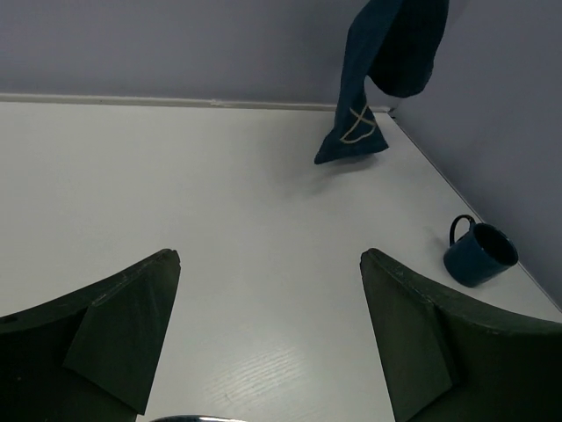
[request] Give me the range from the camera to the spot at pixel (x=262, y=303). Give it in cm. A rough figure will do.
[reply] about 46 cm
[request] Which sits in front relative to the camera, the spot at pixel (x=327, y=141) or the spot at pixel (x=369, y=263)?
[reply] the spot at pixel (x=369, y=263)
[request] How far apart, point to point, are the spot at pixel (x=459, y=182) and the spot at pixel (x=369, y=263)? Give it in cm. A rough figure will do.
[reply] about 85 cm
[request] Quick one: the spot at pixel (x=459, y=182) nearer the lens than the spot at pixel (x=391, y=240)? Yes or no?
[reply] no
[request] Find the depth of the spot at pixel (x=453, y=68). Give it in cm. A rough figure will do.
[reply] about 84 cm
